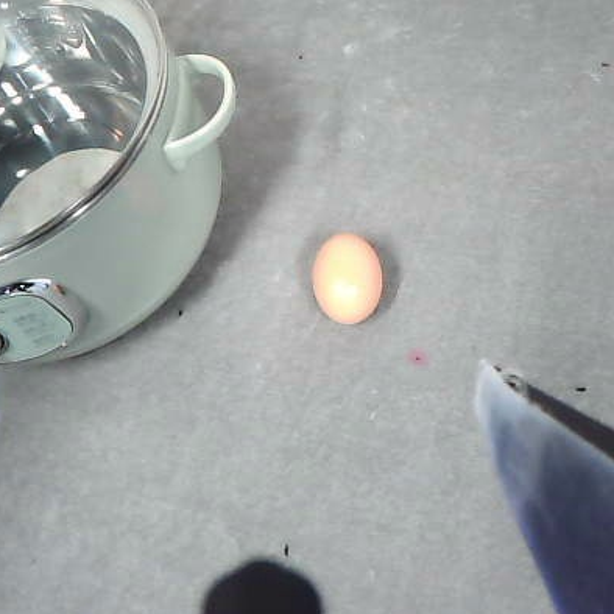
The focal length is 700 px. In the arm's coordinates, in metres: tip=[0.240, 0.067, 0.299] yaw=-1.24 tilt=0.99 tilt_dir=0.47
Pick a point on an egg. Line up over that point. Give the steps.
Egg: at (349, 276)
Where the gripper would land: (356, 604)
Offset right in the picture ≈ 0.012 m
Offset up in the picture ≈ 0.167 m
Picture right, in the arm's axes = (cos(yaw), sin(yaw)) = (cos(-1.24), sin(-1.24)) = (0.325, -0.946)
Picture up, in the arm's axes = (-sin(yaw), cos(yaw)) = (0.946, 0.325)
Move = offset right · picture right + offset up · picture up = 0.012 · (0.325, -0.946) + 0.167 · (0.946, 0.325) = (0.162, 0.043) m
Goal = tip + move = (0.240, 0.067) + (0.162, 0.043) = (0.402, 0.110) m
Length of the move = √(0.162² + 0.043²) = 0.168 m
Lined up before the move (within 0.02 m)? 0.168 ≥ 0.02, so no
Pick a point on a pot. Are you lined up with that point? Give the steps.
Pot: at (134, 240)
Where the gripper would land: (356, 604)
Offset right in the picture ≈ -0.105 m
Offset up in the picture ≈ 0.172 m
Picture right, in the arm's axes = (cos(yaw), sin(yaw)) = (cos(-1.24), sin(-1.24)) = (0.325, -0.946)
Picture up, in the arm's axes = (-sin(yaw), cos(yaw)) = (0.946, 0.325)
Move = offset right · picture right + offset up · picture up = -0.105 · (0.325, -0.946) + 0.172 · (0.946, 0.325) = (0.129, 0.155) m
Goal = tip + move = (0.240, 0.067) + (0.129, 0.155) = (0.369, 0.222) m
Length of the move = √(0.129² + 0.155²) = 0.202 m
Lined up (within 0.02 m)? 0.202 ≥ 0.02, so no
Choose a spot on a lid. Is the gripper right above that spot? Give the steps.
Lid: at (63, 78)
Where the gripper would land: (356, 604)
Offset right in the picture ≈ -0.169 m
Offset up in the picture ≈ 0.310 m
Picture right, in the arm's axes = (cos(yaw), sin(yaw)) = (cos(-1.24), sin(-1.24)) = (0.325, -0.946)
Picture up, in the arm's axes = (-sin(yaw), cos(yaw)) = (0.946, 0.325)
Move = offset right · picture right + offset up · picture up = -0.169 · (0.325, -0.946) + 0.310 · (0.946, 0.325) = (0.238, 0.261) m
Goal = tip + move = (0.240, 0.067) + (0.238, 0.261) = (0.478, 0.328) m
Length of the move = √(0.238² + 0.261²) = 0.353 m
Lined up (within 0.02 m)? 0.353 ≥ 0.02, so no
